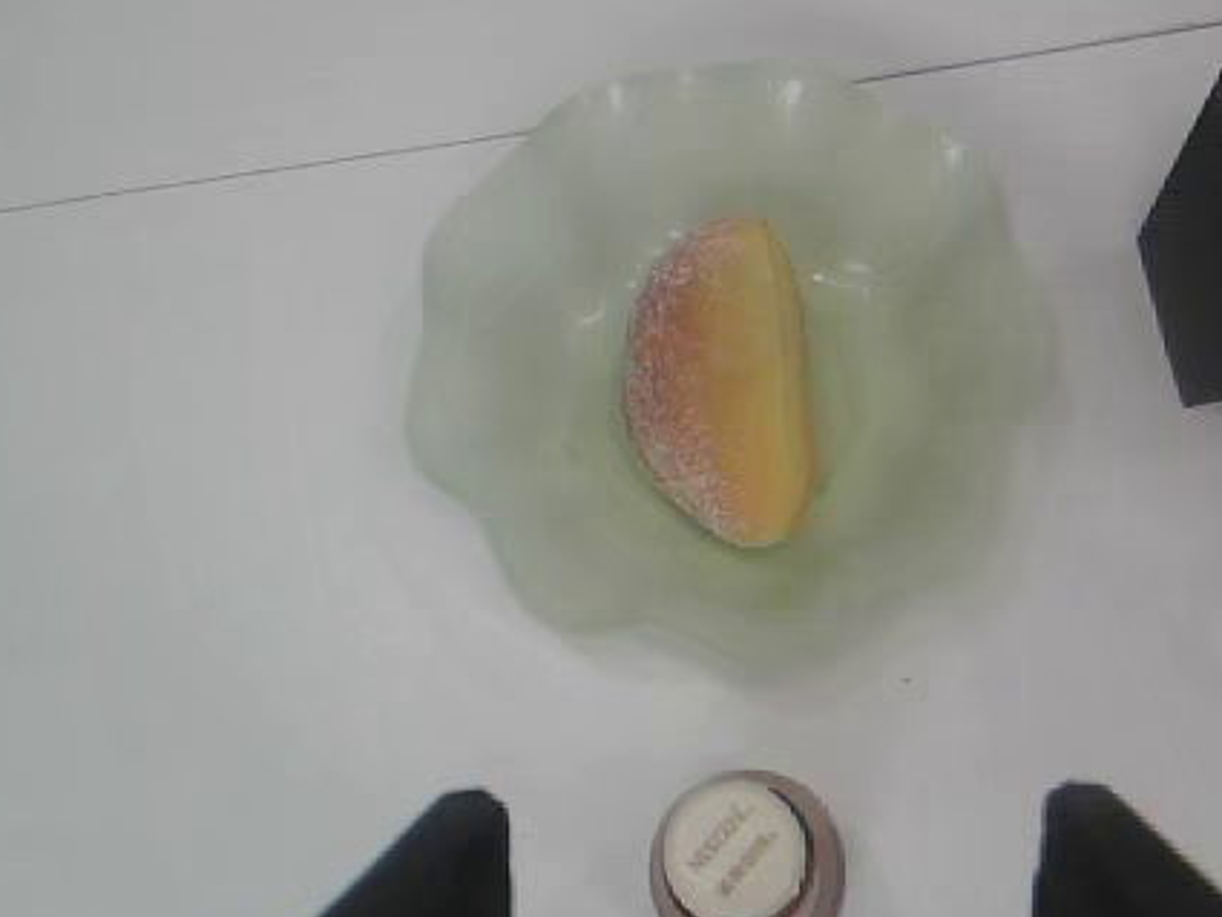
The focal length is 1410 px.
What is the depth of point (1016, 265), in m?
0.48
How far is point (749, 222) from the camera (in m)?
0.49
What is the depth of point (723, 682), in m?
0.50
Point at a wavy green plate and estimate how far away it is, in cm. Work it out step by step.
Pixel: (927, 311)
Endpoints: (426, 301), (1031, 413)
Size in pixels = √((1031 − 426)² + (413 − 301)²) = 615 px
Actual size ≈ 20.9 cm
Distance = focal length × actual size / size in pixels = 1410 × 20.9 / 615 = 47.9 cm
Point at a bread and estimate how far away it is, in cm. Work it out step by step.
Pixel: (717, 360)
Endpoints: (702, 227), (728, 542)
Size in pixels = √((728 − 702)² + (542 − 227)²) = 316 px
Actual size ≈ 10.9 cm
Distance = focal length × actual size / size in pixels = 1410 × 10.9 / 316 = 48.6 cm
